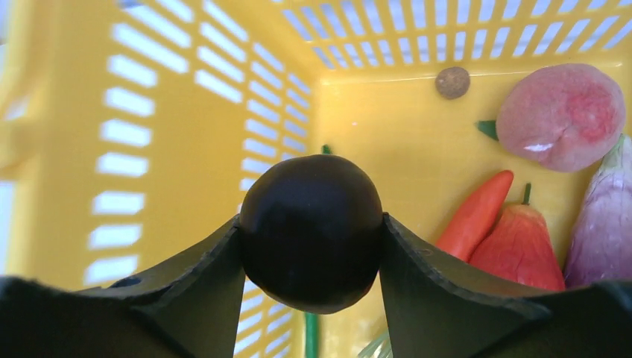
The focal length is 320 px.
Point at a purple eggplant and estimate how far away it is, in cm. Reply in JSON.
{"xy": [607, 216], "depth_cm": 21.3}
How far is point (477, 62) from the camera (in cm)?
26.4
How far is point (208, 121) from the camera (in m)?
0.199
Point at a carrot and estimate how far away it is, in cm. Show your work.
Location: (476, 212)
Edge pixels: (463, 202), (494, 222)
Span in pixels = √((494 − 463)² + (222 − 202)²) = 37 px
Actual span ≈ 2.7 cm
Distance from the camera = focal length × actual span ÷ span in pixels = 320 × 2.7 ÷ 37 = 23.4 cm
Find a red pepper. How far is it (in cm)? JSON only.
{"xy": [522, 250], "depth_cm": 21.2}
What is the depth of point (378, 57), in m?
0.276
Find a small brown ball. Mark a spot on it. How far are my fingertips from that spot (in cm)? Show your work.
Where the fingertips would meet: at (311, 218), depth ≈ 14.9 cm
Small brown ball: at (452, 82), depth ≈ 26.2 cm
Ahead = object depth − fingertip depth = 26.2 − 14.9 = 11.3 cm
Right of the fingertips ≈ 11.5 cm
Down from the fingertips ≈ -9.8 cm
Distance = √(ahead² + right² + down²) = √(11.3² + 11.5² + (-9.8)²) = 18.9 cm
